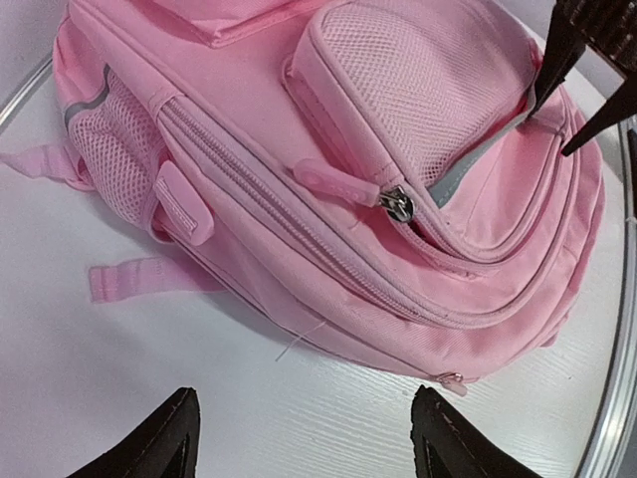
### Would the gripper be moving toward the loose pink strap at (139, 279) if it shifted to the right? True or false?
false

### Across the image, toward the bag at (299, 199), which way does the loose pink strap at (139, 279) need to go? Left or right?
right

### If the robot picked up the bag at (299, 199) and carried it to the loose pink strap at (139, 279), would that object end up farther from the camera or closer to it than where it started?
farther

### In the image, to move the bag at (299, 199) to the loose pink strap at (139, 279), is the direction down or up?
down

